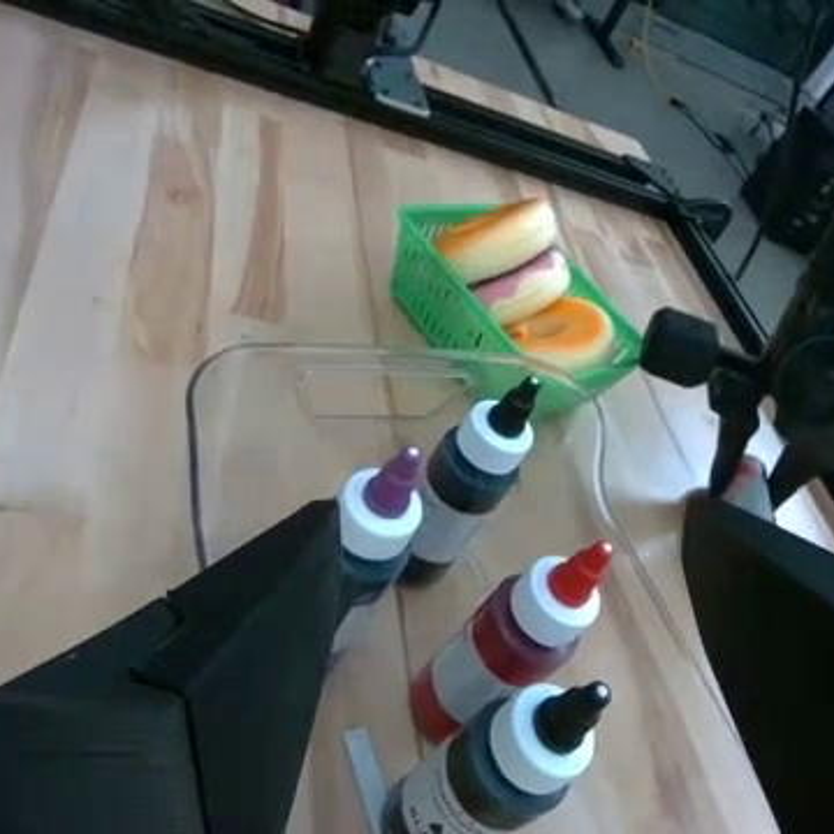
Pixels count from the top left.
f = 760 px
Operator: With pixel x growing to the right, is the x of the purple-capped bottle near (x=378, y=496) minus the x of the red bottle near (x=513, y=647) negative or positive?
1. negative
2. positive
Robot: 1
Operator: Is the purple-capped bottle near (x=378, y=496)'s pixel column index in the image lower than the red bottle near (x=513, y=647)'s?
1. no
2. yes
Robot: 2
